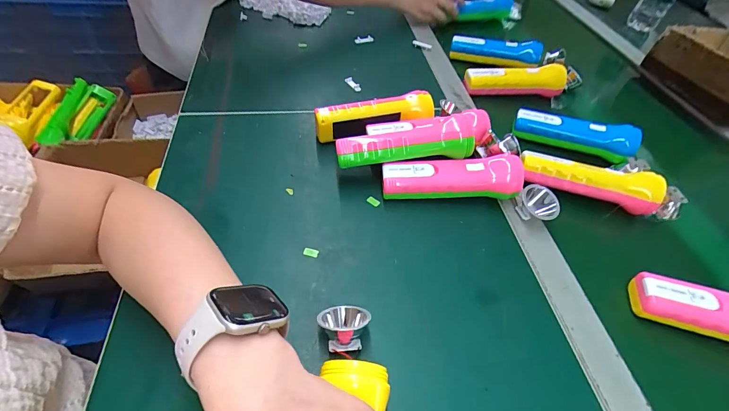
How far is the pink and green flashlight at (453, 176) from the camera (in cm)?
39.8
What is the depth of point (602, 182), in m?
0.397
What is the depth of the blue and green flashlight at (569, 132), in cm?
45.9
